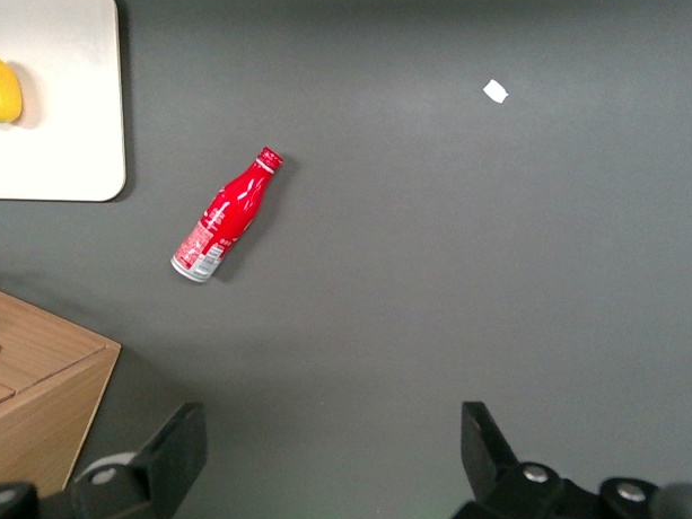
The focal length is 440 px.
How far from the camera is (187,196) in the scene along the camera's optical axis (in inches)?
22.37

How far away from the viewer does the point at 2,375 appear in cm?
44.6

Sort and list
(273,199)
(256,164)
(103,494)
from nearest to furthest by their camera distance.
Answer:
(103,494) → (256,164) → (273,199)

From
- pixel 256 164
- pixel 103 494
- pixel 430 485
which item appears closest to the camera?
pixel 103 494

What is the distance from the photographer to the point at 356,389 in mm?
594

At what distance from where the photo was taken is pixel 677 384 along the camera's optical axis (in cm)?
58.4

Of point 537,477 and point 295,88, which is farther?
point 295,88

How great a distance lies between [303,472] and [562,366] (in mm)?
389

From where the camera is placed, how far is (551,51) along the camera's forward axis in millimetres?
533

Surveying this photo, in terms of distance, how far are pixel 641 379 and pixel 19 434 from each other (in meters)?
0.752

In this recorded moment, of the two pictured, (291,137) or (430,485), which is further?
(430,485)

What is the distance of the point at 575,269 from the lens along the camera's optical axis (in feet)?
1.859

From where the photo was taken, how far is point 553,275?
0.568 metres

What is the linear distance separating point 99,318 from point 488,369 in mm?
530

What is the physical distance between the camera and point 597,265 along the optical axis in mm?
565

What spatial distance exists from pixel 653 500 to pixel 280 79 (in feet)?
1.826

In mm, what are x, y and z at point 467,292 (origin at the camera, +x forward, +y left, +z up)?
(574, -162, -44)

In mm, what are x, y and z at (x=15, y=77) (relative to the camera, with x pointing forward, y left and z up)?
(541, 406, 224)

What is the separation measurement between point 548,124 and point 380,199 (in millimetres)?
232

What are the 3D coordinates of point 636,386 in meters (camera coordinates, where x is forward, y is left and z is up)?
(0.585, -0.401, -0.176)

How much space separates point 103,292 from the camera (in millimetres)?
585

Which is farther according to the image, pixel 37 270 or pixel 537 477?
pixel 37 270

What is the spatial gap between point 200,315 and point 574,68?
577 millimetres
